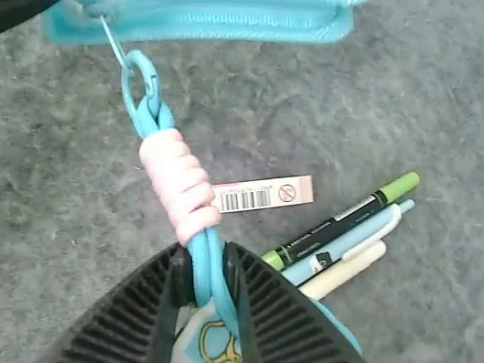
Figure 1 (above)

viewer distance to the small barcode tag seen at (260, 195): 235 mm.
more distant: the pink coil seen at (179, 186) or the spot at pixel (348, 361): The pink coil seen at (179, 186).
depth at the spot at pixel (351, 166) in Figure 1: 256 mm.
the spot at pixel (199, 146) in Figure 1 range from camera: 243 mm.
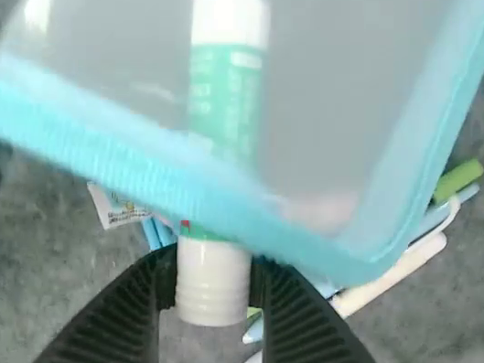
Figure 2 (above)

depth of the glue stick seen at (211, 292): 115 mm.
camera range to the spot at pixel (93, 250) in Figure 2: 221 mm.
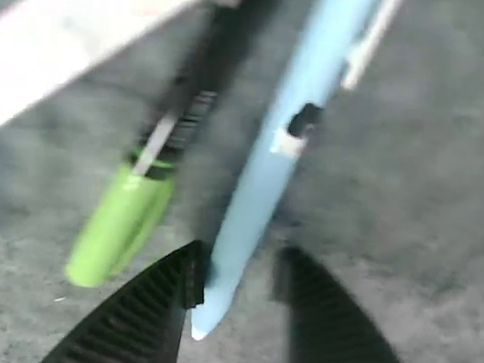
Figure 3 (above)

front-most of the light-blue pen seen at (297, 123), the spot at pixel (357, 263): The light-blue pen seen at (297, 123).
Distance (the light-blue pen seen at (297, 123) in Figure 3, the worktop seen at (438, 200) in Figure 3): 45 mm.
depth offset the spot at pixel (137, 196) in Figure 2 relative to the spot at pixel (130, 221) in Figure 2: -110 mm.
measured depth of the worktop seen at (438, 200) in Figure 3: 109 mm.
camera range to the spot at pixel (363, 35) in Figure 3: 90 mm.
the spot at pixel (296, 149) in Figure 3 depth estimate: 97 mm.
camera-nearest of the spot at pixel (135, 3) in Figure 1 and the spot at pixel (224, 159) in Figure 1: The spot at pixel (135, 3) in Figure 1.
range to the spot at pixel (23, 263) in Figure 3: 124 mm.
